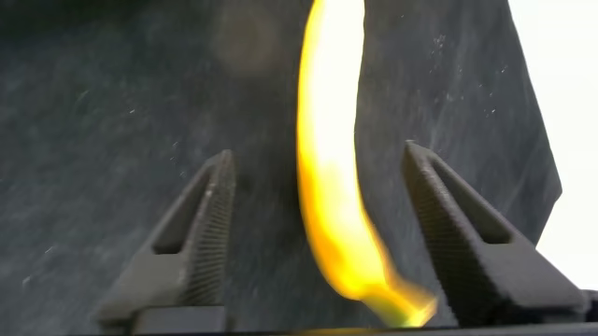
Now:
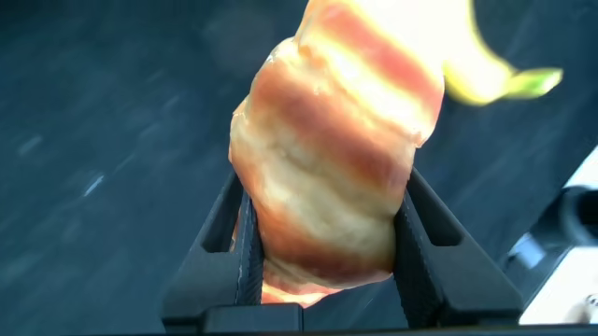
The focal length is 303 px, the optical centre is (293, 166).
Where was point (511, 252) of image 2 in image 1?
out of view
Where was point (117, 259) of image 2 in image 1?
out of view
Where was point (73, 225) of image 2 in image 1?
out of view
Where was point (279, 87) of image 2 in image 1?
moved
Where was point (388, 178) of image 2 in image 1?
moved
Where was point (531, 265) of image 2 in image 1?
out of view
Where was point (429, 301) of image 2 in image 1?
on the gripper
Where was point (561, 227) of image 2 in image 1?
out of view
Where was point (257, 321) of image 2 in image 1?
on the gripper
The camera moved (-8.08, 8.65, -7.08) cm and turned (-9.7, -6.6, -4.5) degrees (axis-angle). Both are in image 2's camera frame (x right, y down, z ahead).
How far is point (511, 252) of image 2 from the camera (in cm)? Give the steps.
Same point in image 1: out of view, so can't triangulate
Estimated depth ≈ 39.0 cm
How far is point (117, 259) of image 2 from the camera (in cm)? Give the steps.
Same point in image 1: out of view, so can't triangulate
Estimated depth ≈ 18.6 cm
